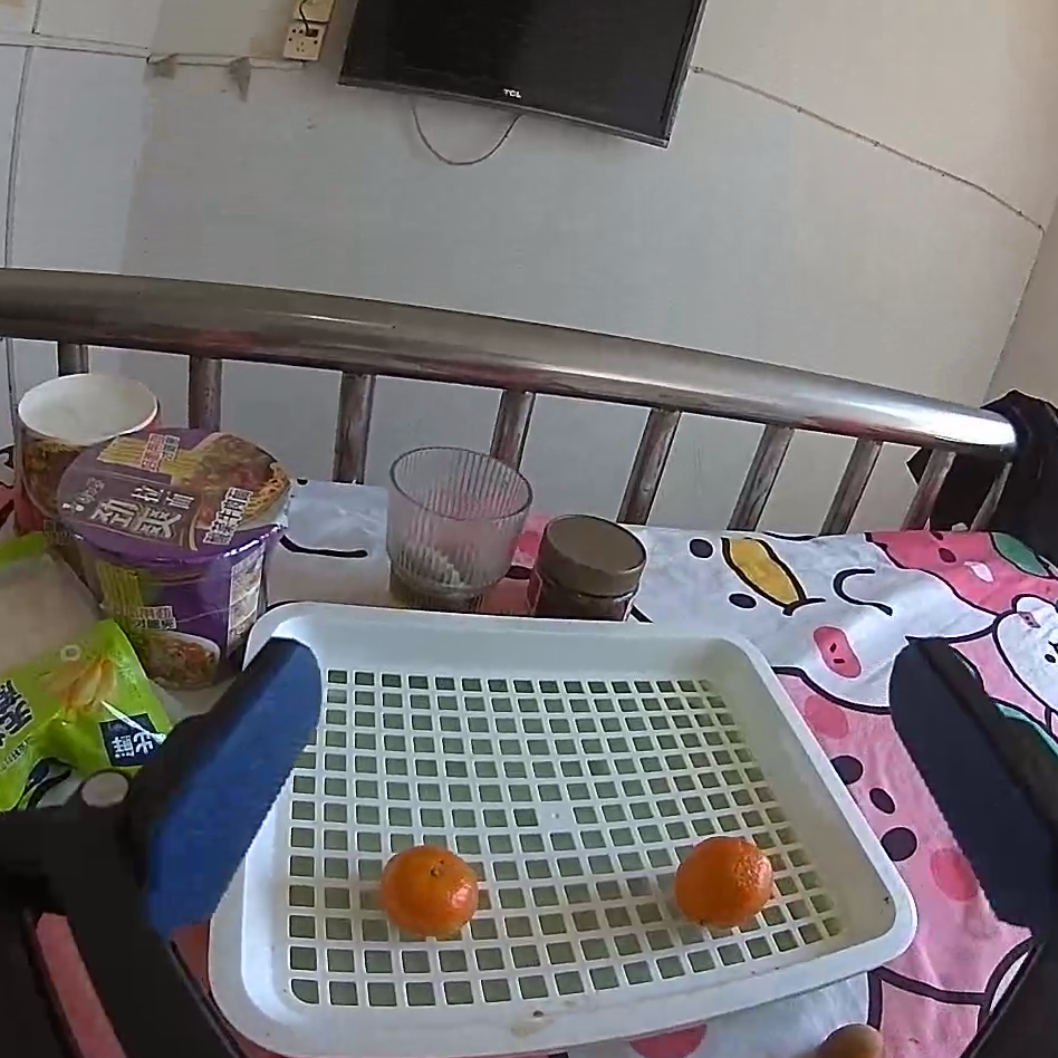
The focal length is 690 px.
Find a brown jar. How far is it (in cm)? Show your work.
Position in the image: (593, 569)
Edges: (536, 564), (642, 571)
Size in pixels = sqrt((642 - 536)**2 + (571 - 564)**2) = 106 px
Physical size ~ 6.8 cm
Depth = focal length * physical size / size in pixels = 690 * 6.8 / 106 = 44.3 cm
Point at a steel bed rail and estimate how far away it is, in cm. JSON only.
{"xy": [414, 336], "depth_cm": 53.9}
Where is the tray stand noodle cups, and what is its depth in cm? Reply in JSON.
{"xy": [166, 548], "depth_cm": 27.0}
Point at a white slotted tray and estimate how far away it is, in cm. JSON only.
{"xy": [501, 626], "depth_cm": 39.7}
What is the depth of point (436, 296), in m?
1.560
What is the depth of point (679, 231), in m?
1.632
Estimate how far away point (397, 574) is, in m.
0.397
